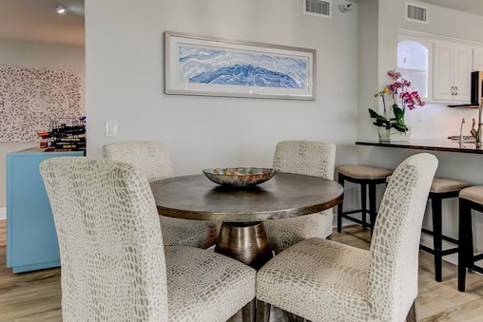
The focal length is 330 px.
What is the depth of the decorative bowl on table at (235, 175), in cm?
159.7
